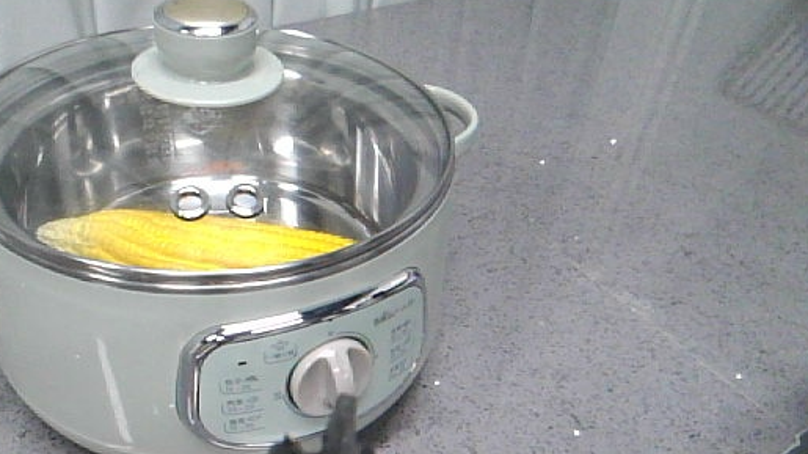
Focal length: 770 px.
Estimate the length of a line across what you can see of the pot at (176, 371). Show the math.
True span: about 20.5 cm
Opposite edges: (82, 445), (258, 31)
Span in the image = sqrt((258 - 82)^2 + (445 - 31)^2) = 450 px
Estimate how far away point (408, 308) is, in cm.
34.2
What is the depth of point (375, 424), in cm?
41.5
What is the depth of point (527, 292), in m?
0.50
